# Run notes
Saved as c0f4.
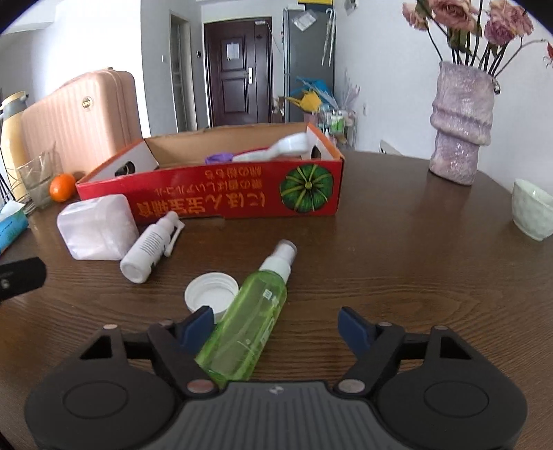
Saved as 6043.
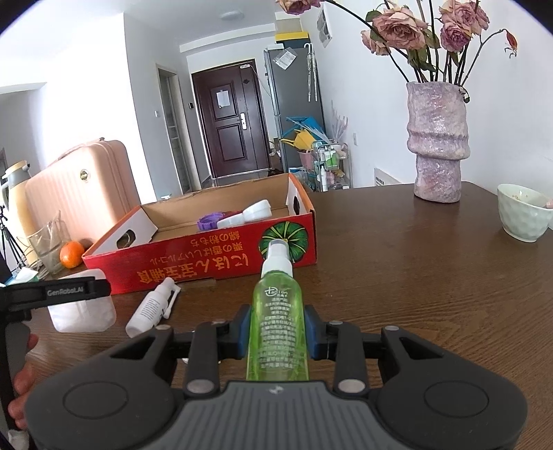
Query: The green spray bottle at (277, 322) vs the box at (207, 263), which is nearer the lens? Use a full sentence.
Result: For the green spray bottle at (277, 322) versus the box at (207, 263), closer to the camera is the green spray bottle.
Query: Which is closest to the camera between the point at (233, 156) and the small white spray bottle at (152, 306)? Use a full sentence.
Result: Checking the point at (233, 156) against the small white spray bottle at (152, 306), the one with less depth is the small white spray bottle at (152, 306).
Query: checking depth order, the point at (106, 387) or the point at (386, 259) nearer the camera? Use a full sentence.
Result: In this photo, of the point at (106, 387) and the point at (386, 259), the one closer to the camera is the point at (106, 387).
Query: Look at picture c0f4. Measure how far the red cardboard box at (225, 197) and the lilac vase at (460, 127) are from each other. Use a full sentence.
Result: The vector from the red cardboard box at (225, 197) to the lilac vase at (460, 127) has a length of 42.5 centimeters.
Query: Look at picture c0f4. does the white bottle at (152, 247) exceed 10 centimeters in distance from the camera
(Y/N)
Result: Y
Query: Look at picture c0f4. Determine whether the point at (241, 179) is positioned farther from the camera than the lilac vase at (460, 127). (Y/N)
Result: N
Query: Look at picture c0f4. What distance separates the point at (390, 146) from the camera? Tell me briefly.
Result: The scene depth at the point at (390, 146) is 117.9 centimeters.
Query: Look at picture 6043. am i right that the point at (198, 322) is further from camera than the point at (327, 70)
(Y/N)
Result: N
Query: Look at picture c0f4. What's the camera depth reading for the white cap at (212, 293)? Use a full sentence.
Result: From where the picture was taken, the white cap at (212, 293) is about 18.3 centimeters away.
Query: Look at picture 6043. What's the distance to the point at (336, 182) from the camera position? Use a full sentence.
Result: Measured from the camera, the point at (336, 182) is 194.9 centimeters away.
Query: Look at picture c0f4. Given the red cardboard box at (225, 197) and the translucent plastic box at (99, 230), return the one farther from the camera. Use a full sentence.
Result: Between the red cardboard box at (225, 197) and the translucent plastic box at (99, 230), the more distant from the lens is the red cardboard box.
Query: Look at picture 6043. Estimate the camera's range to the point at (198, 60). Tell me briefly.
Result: The point at (198, 60) is at a depth of 348.9 centimeters.
